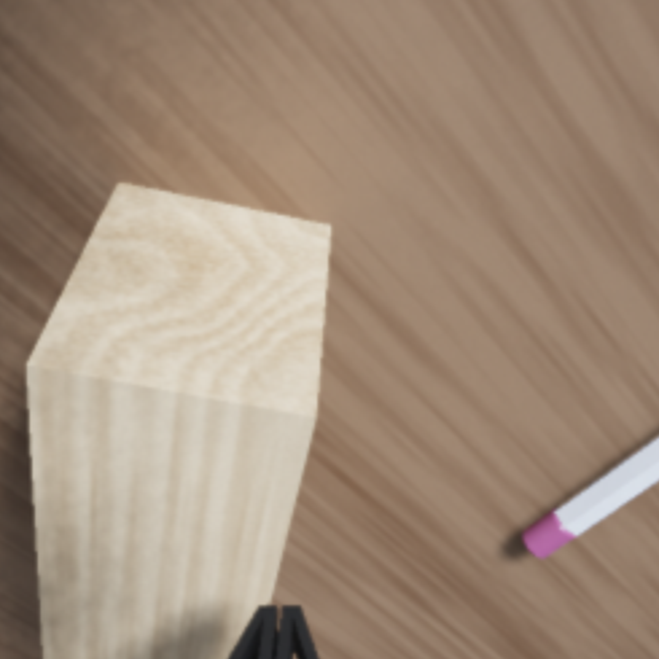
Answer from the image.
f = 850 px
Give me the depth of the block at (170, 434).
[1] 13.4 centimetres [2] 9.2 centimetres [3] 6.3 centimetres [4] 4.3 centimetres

1

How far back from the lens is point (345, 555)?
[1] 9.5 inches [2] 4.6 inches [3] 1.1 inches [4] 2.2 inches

1

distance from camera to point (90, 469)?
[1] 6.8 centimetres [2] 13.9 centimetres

2

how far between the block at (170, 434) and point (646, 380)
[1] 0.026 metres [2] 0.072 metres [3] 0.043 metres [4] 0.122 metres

4

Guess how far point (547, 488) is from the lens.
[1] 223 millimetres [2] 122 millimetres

1

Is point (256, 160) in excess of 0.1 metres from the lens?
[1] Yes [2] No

1

